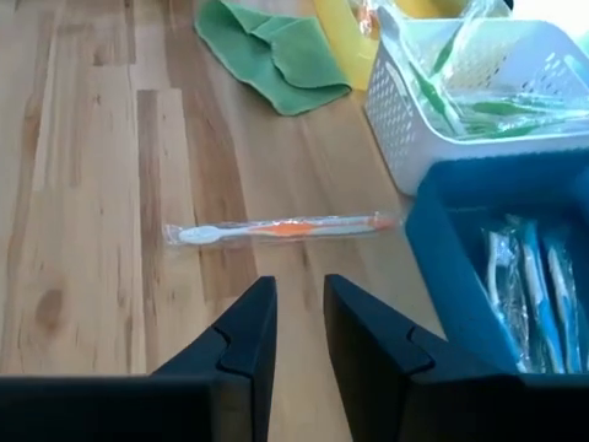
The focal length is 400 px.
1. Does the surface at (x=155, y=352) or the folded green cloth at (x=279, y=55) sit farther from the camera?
The folded green cloth at (x=279, y=55).
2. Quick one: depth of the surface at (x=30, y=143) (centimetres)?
About 33.9 centimetres.
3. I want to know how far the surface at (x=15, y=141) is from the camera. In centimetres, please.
About 33.7 centimetres.
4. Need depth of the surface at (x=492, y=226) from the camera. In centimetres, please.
About 36.7 centimetres.
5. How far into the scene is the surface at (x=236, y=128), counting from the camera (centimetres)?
About 38.6 centimetres.
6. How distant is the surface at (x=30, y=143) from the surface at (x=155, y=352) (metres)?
About 0.226 metres.
